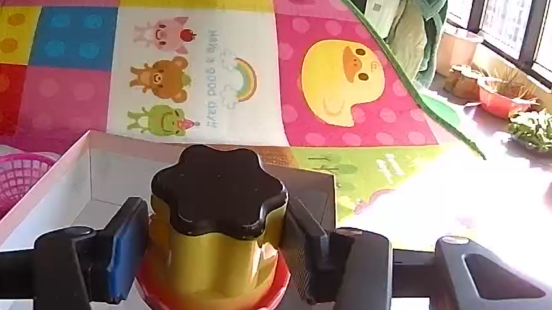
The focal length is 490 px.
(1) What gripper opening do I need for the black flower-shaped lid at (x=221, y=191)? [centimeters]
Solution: 3.4cm
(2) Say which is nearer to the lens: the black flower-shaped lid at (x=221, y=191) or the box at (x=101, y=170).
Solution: the black flower-shaped lid
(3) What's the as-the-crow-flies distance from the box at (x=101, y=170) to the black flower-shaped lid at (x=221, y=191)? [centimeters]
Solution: 27.8cm
